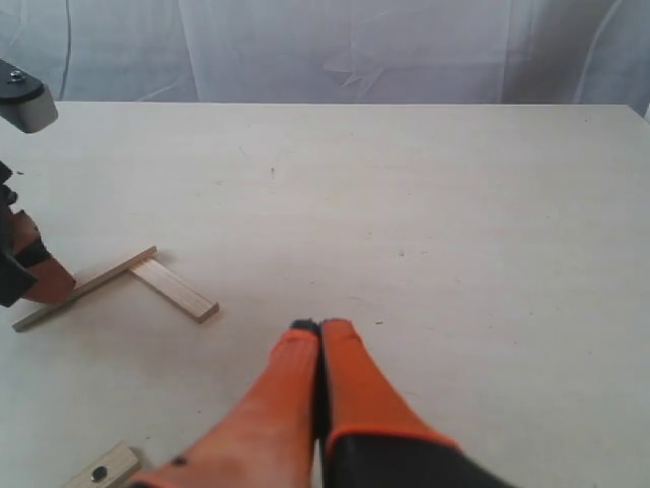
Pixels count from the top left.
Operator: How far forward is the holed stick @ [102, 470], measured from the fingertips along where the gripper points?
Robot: Approx. 4.3in
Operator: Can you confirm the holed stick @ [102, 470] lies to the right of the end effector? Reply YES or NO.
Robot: NO
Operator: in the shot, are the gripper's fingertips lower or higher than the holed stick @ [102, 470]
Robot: Higher
